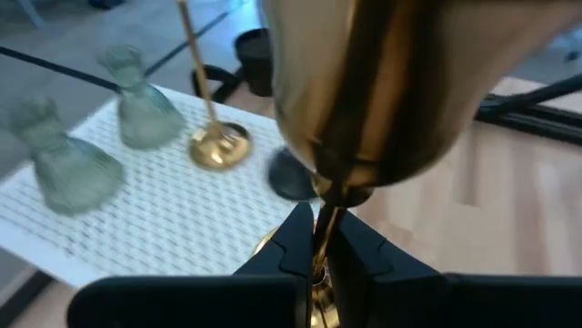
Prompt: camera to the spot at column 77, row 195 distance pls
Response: That's 25.3 centimeters.

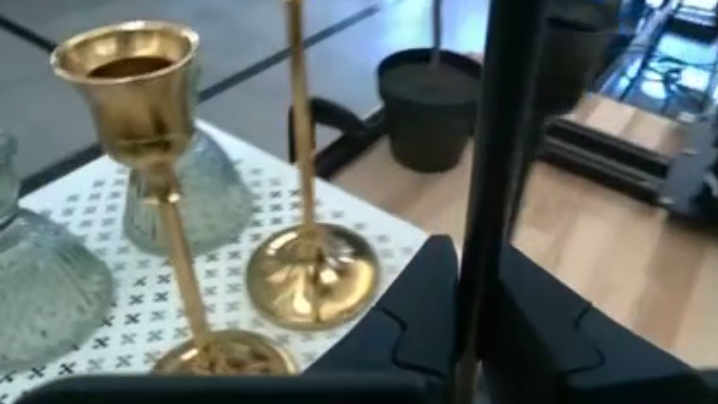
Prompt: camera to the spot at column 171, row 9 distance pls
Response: That's 310.3 centimeters.

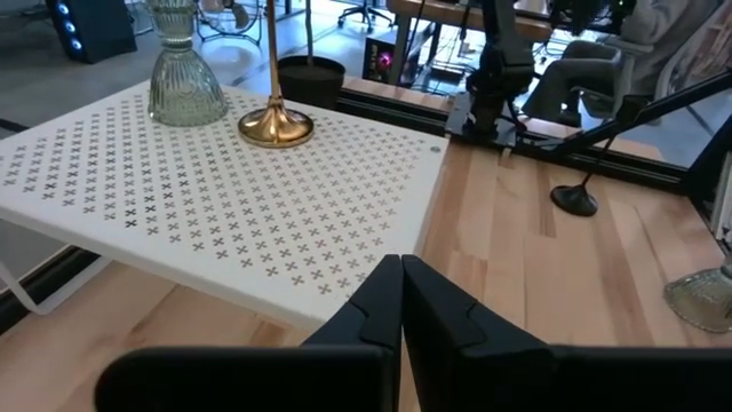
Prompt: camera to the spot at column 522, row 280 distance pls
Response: That's 44.1 centimeters.

